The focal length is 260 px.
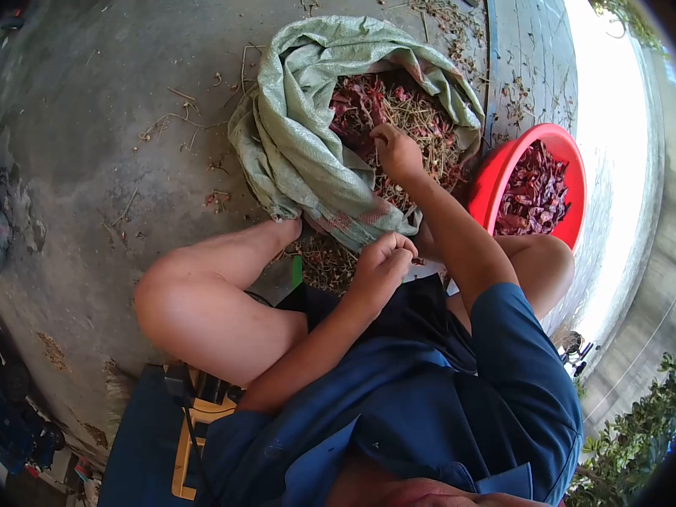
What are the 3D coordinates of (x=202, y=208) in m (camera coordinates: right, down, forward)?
(-0.375, -0.124, 0.642)

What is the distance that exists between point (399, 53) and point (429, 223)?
38.8 cm

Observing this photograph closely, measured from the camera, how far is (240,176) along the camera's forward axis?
0.633 m

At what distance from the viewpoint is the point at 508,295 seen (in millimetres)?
280

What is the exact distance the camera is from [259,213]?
0.691m

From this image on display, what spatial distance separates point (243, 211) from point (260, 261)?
28.1cm

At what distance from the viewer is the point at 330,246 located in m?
0.743

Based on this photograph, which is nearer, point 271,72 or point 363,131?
point 271,72

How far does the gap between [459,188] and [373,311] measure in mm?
608

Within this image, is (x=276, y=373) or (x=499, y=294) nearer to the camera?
(x=499, y=294)

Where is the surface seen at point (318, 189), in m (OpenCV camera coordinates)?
(-0.038, -0.124, 0.493)

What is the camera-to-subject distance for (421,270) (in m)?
0.880

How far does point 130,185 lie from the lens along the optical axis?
1.832ft

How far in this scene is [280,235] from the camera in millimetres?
543

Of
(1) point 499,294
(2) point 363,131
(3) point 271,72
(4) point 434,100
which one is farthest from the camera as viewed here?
(4) point 434,100

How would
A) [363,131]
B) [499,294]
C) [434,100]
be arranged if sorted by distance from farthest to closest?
[434,100], [363,131], [499,294]

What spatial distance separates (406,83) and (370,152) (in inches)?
9.54

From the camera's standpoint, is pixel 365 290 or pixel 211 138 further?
pixel 211 138

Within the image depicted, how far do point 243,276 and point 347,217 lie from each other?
250 mm

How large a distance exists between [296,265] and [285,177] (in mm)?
318

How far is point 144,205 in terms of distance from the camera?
59.8 centimetres

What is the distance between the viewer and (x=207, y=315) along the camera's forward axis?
0.915ft

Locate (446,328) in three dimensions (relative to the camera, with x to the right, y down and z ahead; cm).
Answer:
(20.4, 13.8, 44.1)
